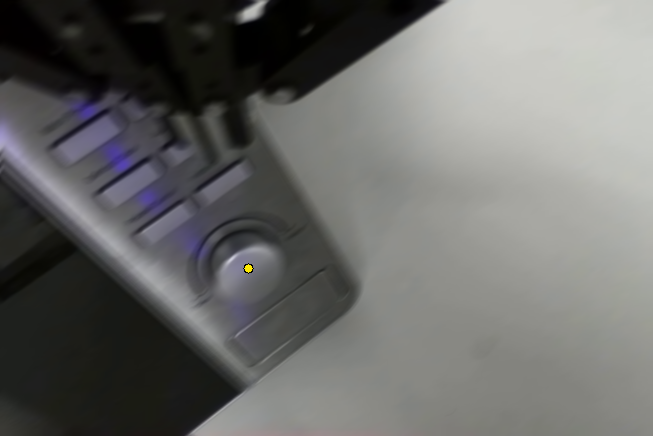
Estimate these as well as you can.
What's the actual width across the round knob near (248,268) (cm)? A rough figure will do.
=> 3 centimeters, roughly.
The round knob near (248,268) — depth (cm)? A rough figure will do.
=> I'd say 20 centimeters.
